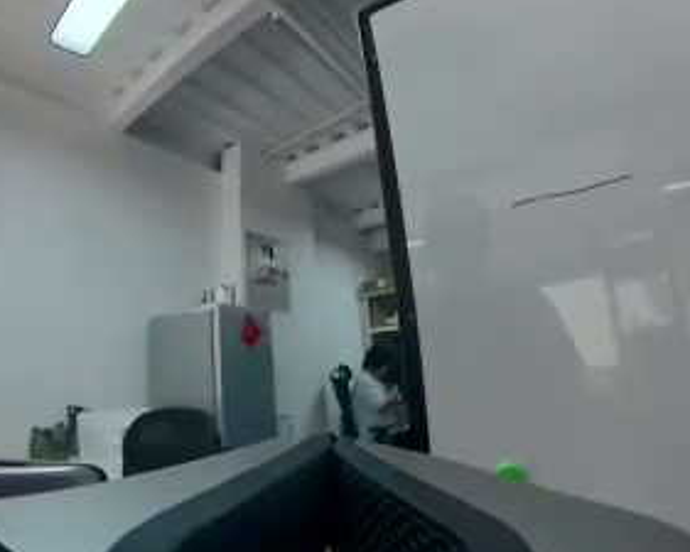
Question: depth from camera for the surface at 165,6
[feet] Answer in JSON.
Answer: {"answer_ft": 5.6}

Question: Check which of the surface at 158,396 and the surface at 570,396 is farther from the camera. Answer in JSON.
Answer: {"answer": "surface at 158,396"}

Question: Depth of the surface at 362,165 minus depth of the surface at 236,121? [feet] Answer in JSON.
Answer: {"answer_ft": 3.1}

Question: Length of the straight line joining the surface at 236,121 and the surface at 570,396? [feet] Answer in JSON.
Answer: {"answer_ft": 10.5}

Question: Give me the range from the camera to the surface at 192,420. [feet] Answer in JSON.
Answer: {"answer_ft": 3.0}

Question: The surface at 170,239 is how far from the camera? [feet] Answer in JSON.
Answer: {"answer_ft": 8.9}

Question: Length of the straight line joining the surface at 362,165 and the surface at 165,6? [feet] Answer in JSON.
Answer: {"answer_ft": 8.3}

